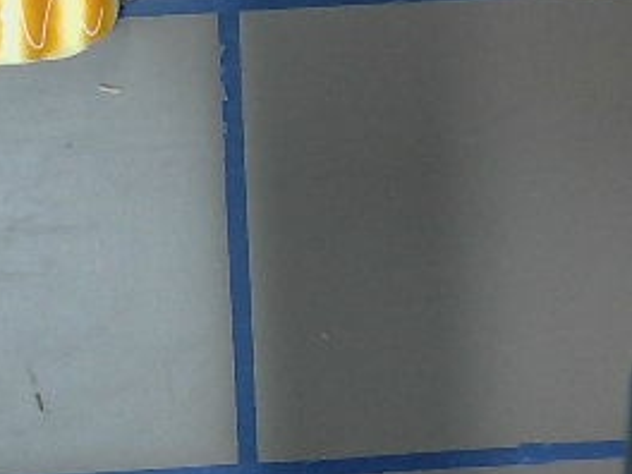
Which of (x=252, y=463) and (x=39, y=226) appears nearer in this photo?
(x=39, y=226)

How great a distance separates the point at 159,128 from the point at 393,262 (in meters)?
0.132

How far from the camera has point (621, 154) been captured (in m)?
0.553

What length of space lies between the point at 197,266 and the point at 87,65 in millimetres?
112

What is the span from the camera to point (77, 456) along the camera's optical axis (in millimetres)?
570

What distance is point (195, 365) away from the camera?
0.562 m

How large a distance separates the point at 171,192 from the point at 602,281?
21.6 centimetres

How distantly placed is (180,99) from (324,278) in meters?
0.113

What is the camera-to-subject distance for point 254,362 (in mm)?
565

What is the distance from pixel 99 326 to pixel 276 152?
123 millimetres

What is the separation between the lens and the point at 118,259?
54.2 centimetres

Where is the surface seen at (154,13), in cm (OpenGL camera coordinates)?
(-7.5, 10.3, -50.8)

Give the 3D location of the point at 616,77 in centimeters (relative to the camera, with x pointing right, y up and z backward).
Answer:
(14.2, 7.6, -54.1)

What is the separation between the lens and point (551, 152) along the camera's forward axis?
54.9 centimetres

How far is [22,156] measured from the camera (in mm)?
521

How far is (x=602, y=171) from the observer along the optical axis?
0.554m

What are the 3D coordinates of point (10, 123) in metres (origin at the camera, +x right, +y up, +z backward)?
(-0.144, 0.053, -0.515)

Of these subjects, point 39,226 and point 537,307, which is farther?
point 537,307

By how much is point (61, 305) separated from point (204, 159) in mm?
101

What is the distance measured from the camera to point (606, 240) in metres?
0.566
